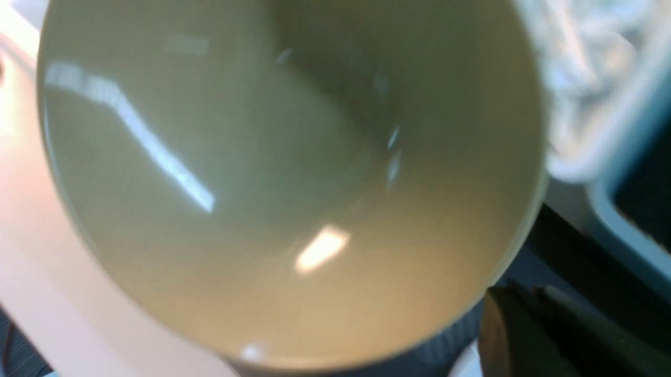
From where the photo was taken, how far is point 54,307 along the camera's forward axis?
1.412 feet

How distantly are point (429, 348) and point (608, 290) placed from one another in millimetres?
181

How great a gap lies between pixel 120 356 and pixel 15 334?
10.0 centimetres

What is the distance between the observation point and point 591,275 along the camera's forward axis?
453 millimetres

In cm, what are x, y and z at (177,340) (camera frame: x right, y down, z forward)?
(-14.8, 12.7, 42.2)

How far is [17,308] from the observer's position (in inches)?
16.94

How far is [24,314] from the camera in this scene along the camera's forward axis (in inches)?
16.87

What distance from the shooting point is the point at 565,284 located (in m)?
0.453

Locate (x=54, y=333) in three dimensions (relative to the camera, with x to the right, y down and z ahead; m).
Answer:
(-0.258, 0.121, 0.423)

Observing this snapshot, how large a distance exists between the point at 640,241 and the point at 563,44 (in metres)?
0.213

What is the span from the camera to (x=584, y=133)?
0.439 m

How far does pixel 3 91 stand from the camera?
49.9cm

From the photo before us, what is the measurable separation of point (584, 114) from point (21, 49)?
588mm

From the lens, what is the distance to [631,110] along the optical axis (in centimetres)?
42.6

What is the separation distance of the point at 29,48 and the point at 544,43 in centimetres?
54.4

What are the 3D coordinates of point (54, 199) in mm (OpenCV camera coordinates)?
(-281, 2, 462)

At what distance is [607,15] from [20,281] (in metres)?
0.635

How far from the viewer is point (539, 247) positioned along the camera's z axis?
462mm
